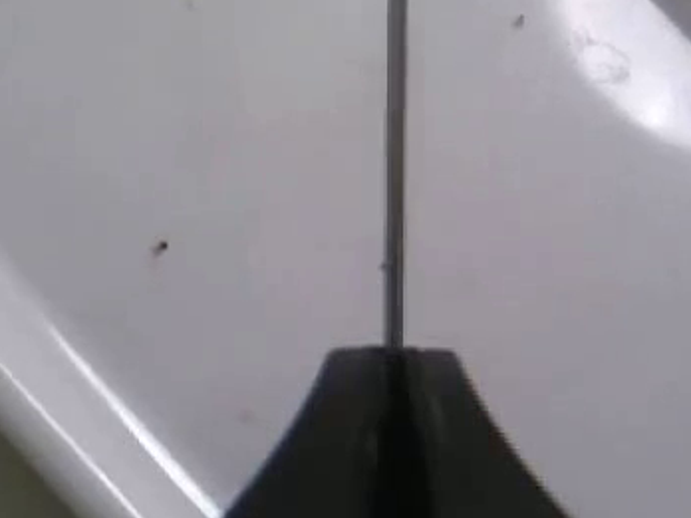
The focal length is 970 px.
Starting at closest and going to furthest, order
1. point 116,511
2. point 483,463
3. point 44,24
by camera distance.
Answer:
1. point 483,463
2. point 116,511
3. point 44,24

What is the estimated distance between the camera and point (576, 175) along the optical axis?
218 mm

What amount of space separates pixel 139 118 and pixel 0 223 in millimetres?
32

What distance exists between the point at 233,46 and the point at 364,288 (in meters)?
0.057

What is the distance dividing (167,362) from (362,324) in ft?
0.125

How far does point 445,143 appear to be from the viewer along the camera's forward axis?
0.211 metres

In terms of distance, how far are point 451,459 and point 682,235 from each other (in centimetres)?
15.0

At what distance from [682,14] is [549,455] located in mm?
116

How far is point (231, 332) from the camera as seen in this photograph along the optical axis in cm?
18.7

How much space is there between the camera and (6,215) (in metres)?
0.181

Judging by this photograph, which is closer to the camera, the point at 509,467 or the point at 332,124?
the point at 509,467

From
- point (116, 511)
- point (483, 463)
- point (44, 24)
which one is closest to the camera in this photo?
point (483, 463)

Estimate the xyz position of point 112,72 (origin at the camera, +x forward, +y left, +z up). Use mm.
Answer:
(193, 46, 37)

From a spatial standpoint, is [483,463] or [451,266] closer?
[483,463]

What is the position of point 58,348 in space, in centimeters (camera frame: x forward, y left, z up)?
(17.7, 5.0, -1.5)

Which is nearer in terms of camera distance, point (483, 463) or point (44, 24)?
point (483, 463)

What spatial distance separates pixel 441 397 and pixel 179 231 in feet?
0.323

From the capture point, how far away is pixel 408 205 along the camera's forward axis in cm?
20.4

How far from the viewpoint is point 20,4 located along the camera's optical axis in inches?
7.51

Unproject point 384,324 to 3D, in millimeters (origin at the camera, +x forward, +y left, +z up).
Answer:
(196, -8, -13)

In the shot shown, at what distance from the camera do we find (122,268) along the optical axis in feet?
0.605

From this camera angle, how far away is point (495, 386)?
20.0 centimetres

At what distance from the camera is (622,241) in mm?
218
